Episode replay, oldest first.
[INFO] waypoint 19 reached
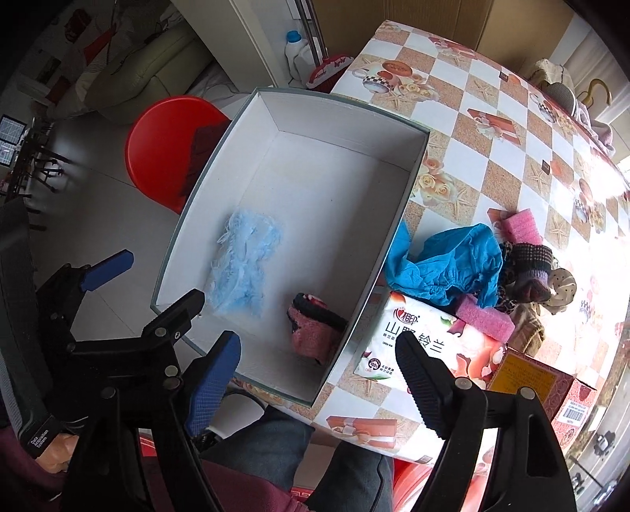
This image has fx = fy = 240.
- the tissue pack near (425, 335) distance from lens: 0.21 metres.
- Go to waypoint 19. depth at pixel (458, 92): 0.27 metres.
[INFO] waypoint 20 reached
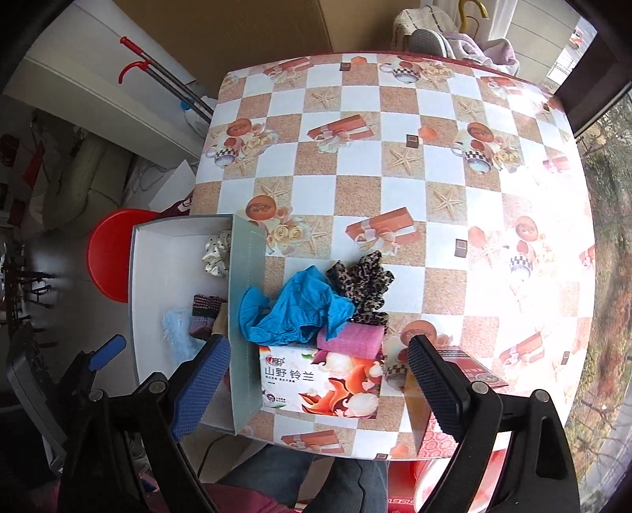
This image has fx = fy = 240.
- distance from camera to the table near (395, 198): 0.32 metres.
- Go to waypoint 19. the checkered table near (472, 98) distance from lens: 0.27 metres.
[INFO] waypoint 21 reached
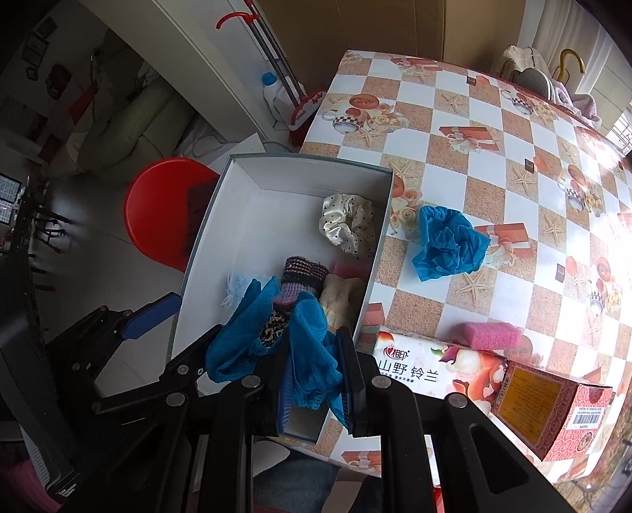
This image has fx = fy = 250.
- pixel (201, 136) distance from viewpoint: 1.26 metres.
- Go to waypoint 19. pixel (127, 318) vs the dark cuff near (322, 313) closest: The dark cuff near (322, 313).
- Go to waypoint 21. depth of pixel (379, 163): 0.34 metres.
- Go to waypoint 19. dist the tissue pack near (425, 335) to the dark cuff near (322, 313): 0.11 metres.
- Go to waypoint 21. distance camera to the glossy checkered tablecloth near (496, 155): 0.30 metres.
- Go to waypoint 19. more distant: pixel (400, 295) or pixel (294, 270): Pixel (294, 270).
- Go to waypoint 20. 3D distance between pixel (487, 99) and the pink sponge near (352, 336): 0.48 metres.
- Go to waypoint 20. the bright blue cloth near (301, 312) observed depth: 0.28 metres.
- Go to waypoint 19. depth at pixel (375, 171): 0.29 metres.
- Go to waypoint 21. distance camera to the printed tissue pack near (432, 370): 0.21 metres.
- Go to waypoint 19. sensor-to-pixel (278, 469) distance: 0.27 metres.
